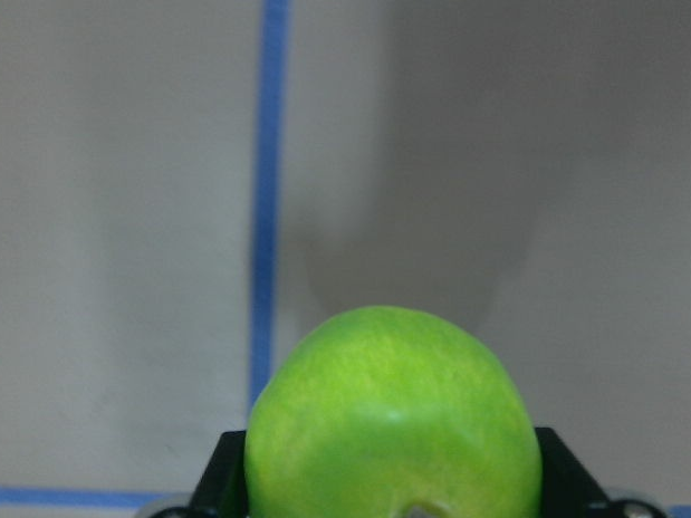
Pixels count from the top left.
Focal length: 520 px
* **farther from lens, the point at (303, 509) or the point at (552, 86):** point at (552, 86)
* **point-to-point distance the point at (536, 231)–the point at (552, 86) (centimeters):** 5.8
* **the point at (29, 93) distance from viewpoint (centimeters):** 19.9
* **estimated depth of the point at (536, 231) (centimeters):** 21.9
